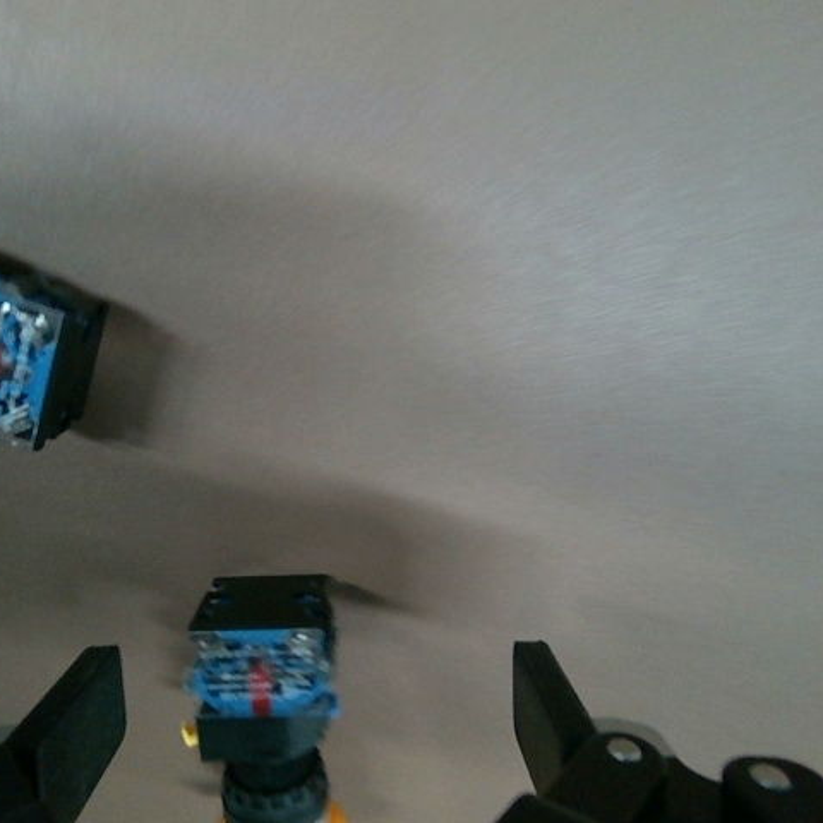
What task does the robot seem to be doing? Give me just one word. Grasping
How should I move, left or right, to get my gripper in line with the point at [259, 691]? left
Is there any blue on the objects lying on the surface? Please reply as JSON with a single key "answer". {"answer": "yes"}
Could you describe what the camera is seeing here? The view shows a plain, greyish-beige surface with soft shadows across it. Two dark objects with blue, shiny faces are in view, one cut off at the left edge and one near the bottom with a round dark part below it. Black gripper fingers reach in from the two lower corners.
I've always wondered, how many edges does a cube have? A cube has 12 edges.
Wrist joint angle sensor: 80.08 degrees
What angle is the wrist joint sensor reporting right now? The wrist joint sensor reports 80.08 degrees.
